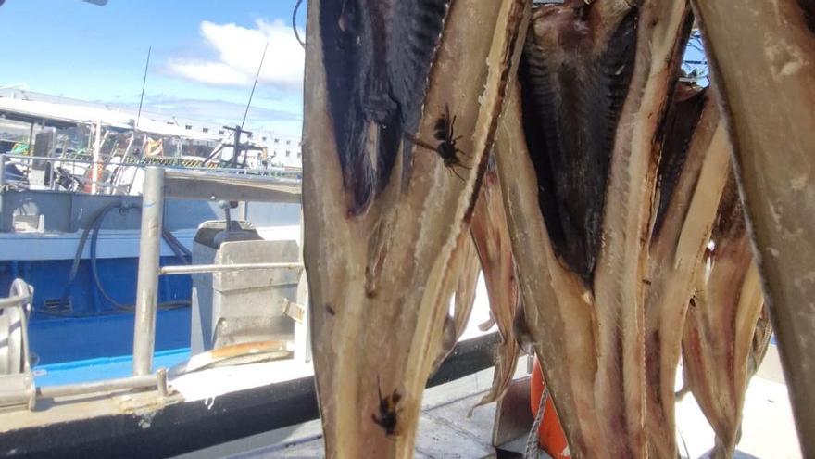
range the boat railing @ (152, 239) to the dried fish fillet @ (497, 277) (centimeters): 98.2
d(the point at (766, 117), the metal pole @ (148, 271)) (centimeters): 153.3
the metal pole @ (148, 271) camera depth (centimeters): 210.5
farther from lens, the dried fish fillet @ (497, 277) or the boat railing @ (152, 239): boat railing
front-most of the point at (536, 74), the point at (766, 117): point at (766, 117)
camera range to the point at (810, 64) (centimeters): 93.2
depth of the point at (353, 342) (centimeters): 107.5
